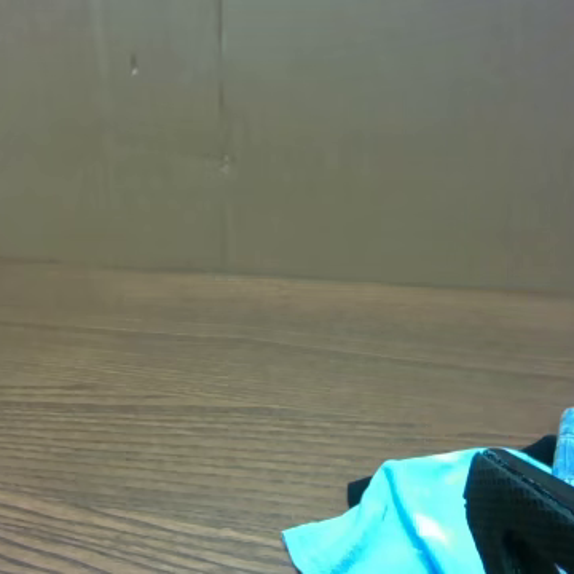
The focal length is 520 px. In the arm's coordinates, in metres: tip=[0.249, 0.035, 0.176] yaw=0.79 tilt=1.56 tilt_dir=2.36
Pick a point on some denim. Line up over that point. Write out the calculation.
Denim: pixel (404, 533)
Going straight down, the gripper lands: below the image
Gap right in the image ≈ 0.095 m
Gap up in the image ≈ 0.125 m
Image right, in the arm's axes = (cos(yaw), sin(yaw)) = (cos(0.79), sin(0.79)) = (0.704, 0.710)
Image up, in the arm's axes = (-sin(yaw), cos(yaw)) = (-0.710, 0.704)
Move = gap right × image right + gap up × image up = 0.095 × (0.704, 0.710) + 0.125 × (-0.710, 0.704) = (-0.022, 0.155) m
Target = tip + move = (0.249, 0.035) + (-0.022, 0.155) = (0.227, 0.190) m
Length of the move = √((-0.022)² + 0.155²) = 0.157 m
Lined up to begin with (within 0.02 m)? 0.157 ≥ 0.02, so no
